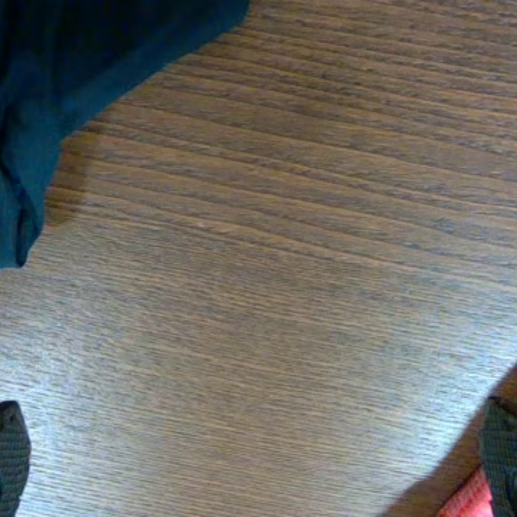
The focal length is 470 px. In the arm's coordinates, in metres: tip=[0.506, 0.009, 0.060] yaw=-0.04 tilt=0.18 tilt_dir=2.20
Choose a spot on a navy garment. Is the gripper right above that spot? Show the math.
Navy garment: at (33, 59)
Going straight down, the gripper lands at: (277, 297)
Gap right in the image ≈ -0.063 m
Gap up in the image ≈ 0.074 m
Image right, in the arm's axes = (cos(yaw), sin(yaw)) = (cos(-0.04), sin(-0.04)) = (0.999, -0.040)
Image up, in the arm's axes = (-sin(yaw), cos(yaw)) = (0.040, 0.999)
Move = gap right * image right + gap up * image up = -0.063 * (0.999, -0.040) + 0.074 * (0.040, 0.999) = (-0.060, 0.076) m
New position = tip + move = (0.506, 0.009) + (-0.060, 0.076) = (0.446, 0.085) m
Length of the move = sqrt((-0.060)^2 + 0.076^2) = 0.097 m
Lined up (within 0.02 m)? 0.097 >= 0.02, so no
